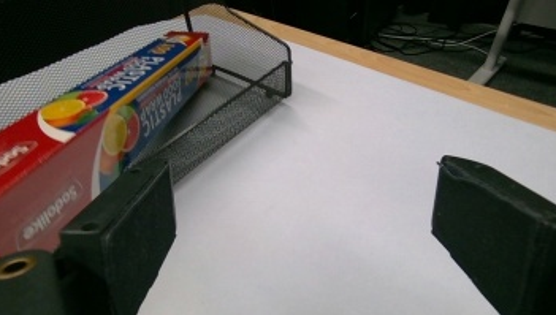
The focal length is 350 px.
What's farther from the viewpoint: the surface at 59,2 or the box seen at 75,144?
When the surface at 59,2 and the box seen at 75,144 are compared by camera distance, the farther is the surface at 59,2.
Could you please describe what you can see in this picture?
A colourful red, blue and yellow box with pictures of fruit on it sits in a black wire mesh tray on the left. The tray rests on a white surface with a light wooden edge behind it. Two dark gripper fingers reach into view from the left and right.
Give me the difference in range between the surface at 247,62 and the surface at 509,201, the first being farther.
The additional distance from the camera to the surface at 247,62, beyond the surface at 509,201, is 36cm.
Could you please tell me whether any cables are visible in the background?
Yes, some tangled cables are visible near the top right.
